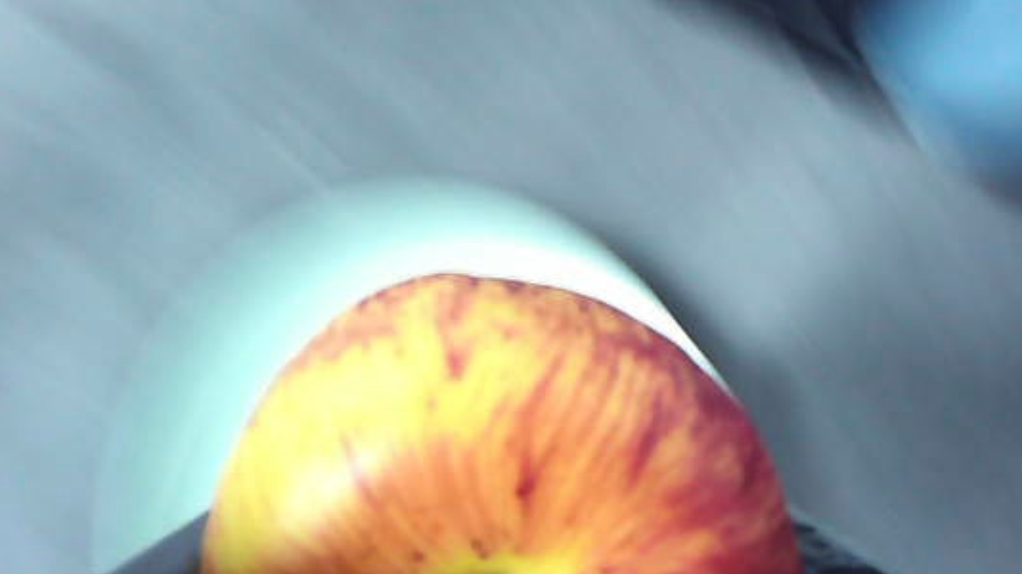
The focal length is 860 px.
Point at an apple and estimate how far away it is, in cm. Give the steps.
Location: (494, 507)
Opposite edges: (207, 533), (793, 533)
Size in the image = 793 − 207 = 586 px
Physical size ≈ 5.8 cm
Depth = focal length × physical size / size in the image = 860 × 5.8 / 586 = 8.5 cm
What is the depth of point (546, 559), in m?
0.08
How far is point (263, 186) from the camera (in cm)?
31.5
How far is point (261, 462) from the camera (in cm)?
8.5
